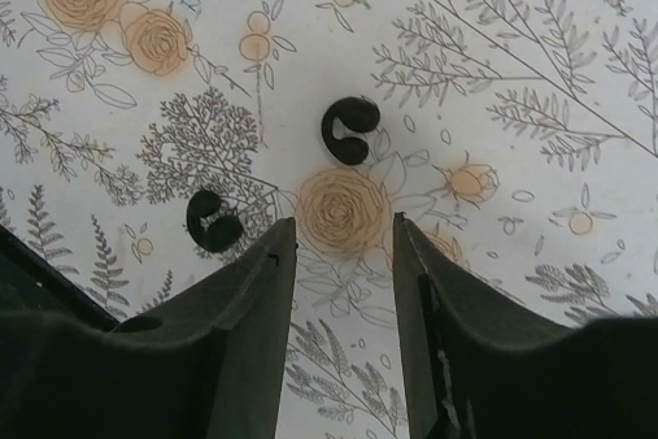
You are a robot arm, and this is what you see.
how much further forward from the jaw tips to the black earbud at (357,113)
(a) 413 mm (b) 226 mm (c) 68 mm (d) 124 mm
c
How far apart sideways are the gripper tips and the black earbud at (357,113), and in what direction? No need to be exact.
5 mm to the right
